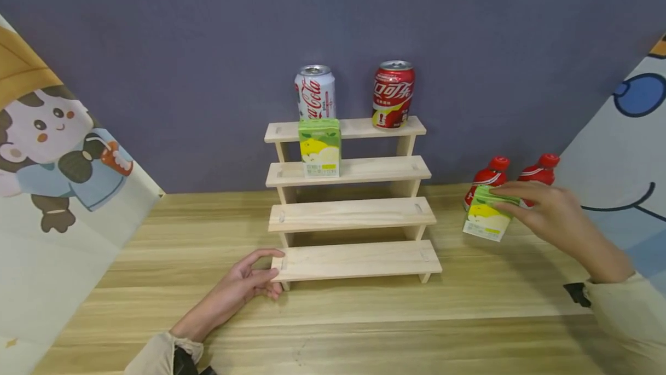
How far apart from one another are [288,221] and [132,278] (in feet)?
1.095

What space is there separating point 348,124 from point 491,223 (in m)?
0.326

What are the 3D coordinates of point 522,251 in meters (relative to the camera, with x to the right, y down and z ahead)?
(0.369, 0.140, 0.501)

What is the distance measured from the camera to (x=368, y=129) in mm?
479

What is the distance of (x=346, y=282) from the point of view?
0.469 metres

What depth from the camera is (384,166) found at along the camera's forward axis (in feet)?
1.553

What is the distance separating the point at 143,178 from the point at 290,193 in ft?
1.183

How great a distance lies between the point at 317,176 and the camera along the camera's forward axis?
457 millimetres

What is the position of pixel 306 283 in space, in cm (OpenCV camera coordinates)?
(-4.9, 19.6, 47.1)

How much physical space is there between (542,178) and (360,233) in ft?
1.289

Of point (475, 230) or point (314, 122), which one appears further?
point (475, 230)

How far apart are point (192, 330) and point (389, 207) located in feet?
1.229

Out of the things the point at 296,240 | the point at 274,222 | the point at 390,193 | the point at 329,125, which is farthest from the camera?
the point at 390,193

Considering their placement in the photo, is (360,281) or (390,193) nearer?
(360,281)

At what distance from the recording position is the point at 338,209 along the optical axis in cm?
47.2

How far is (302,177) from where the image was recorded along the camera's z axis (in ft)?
1.522

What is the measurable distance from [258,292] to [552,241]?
460 mm

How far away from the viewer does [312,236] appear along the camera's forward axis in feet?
1.818

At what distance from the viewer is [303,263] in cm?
45.4

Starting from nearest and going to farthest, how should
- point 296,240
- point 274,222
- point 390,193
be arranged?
point 274,222, point 296,240, point 390,193

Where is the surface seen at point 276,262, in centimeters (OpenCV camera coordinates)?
(-10.1, 14.8, 45.7)

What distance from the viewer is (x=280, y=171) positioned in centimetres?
47.5
